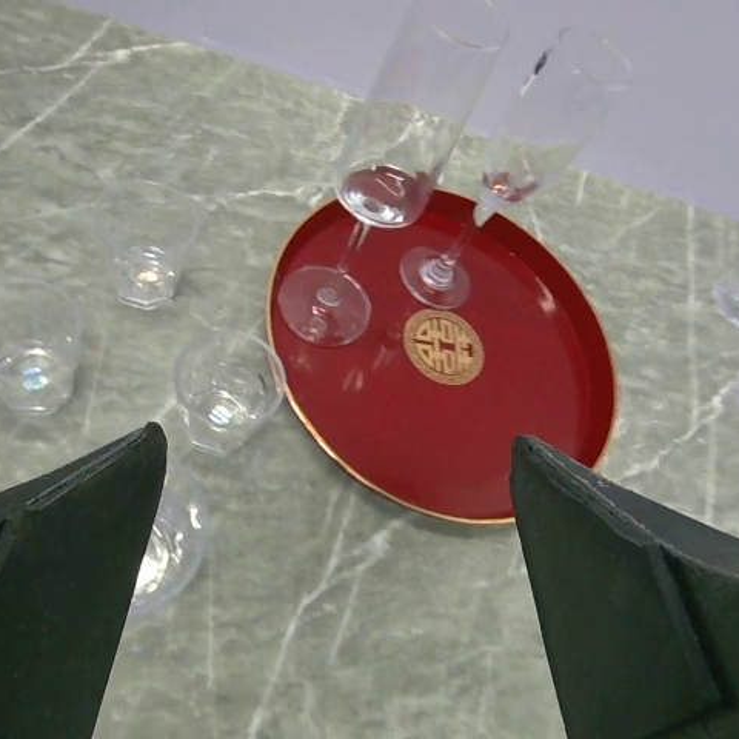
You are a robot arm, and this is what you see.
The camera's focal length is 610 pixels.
- Give me the side offset to the tray near x=417, y=407, measured from the fingertips.
(1) right 5cm (2) left 5cm
- 1
- remaining gripper advance to the gold emblem near x=442, y=342?
(1) 39cm (2) 26cm (3) 17cm
- 2
- Advance the TCP 8cm along its approach direction: would it remain short of the short tumbler near x=230, y=377?
(1) Yes (2) No
- 1
